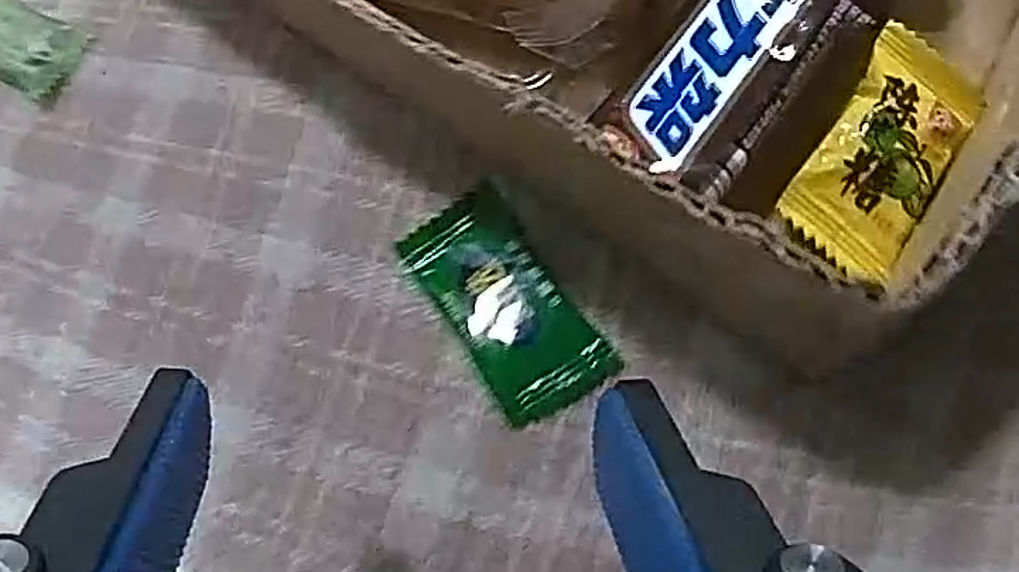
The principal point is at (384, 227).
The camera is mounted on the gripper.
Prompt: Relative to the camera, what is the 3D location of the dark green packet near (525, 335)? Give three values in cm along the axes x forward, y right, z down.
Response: (16.7, 2.6, 3.2)

